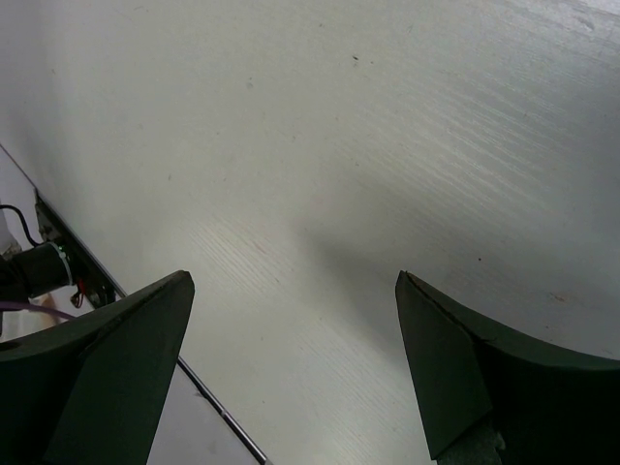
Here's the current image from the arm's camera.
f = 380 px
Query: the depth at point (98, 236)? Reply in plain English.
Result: Looks like 44.3cm.
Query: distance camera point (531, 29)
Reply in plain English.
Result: Roughly 12.2cm.
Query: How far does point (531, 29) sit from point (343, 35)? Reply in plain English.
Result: Straight line: 7.5cm.
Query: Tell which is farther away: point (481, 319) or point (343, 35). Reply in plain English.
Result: I think point (343, 35).
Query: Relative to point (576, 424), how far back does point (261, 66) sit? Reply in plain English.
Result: Point (261, 66) is 14.6cm farther back.
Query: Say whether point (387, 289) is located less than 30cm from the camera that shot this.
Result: Yes
